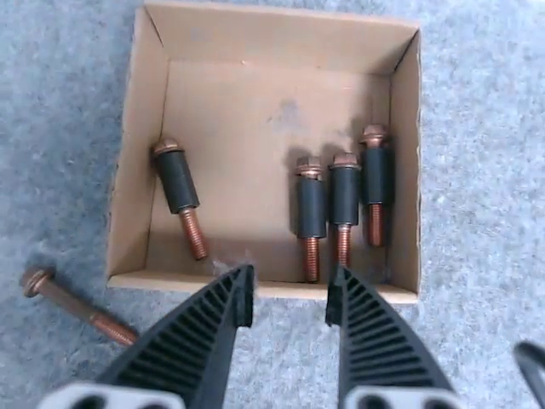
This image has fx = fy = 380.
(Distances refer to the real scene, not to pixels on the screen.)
How far is point (304, 235) to point (179, 383)? -> 15.1cm
How far is point (78, 22) to point (410, 309)? -> 28.6cm
How far is point (526, 394) to point (121, 105)? -> 31.0cm
